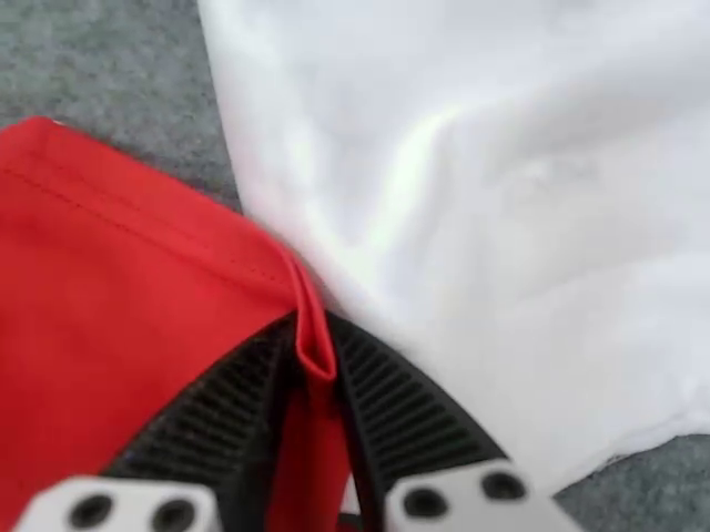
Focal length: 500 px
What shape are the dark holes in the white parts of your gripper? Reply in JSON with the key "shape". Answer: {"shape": "round"}
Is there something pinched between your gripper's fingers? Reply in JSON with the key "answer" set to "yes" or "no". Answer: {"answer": "yes"}
What's the z-distance of the spot at (499, 200) from the camera? Answer: 13.7 centimetres
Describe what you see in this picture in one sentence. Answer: Black ribbed gripper fingers are pinching the edge of a red cloth, next to a white cloth lying on a speckled grey surface.
